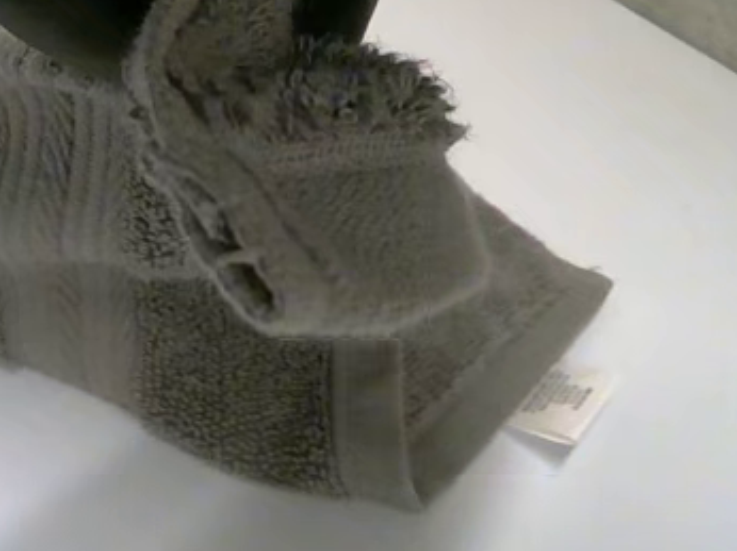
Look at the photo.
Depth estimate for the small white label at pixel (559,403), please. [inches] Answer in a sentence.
Seen from the camera, the small white label at pixel (559,403) lies at a depth of 15.8 inches.

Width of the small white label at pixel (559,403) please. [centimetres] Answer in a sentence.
In reality, the small white label at pixel (559,403) is 3.1 centimetres wide.

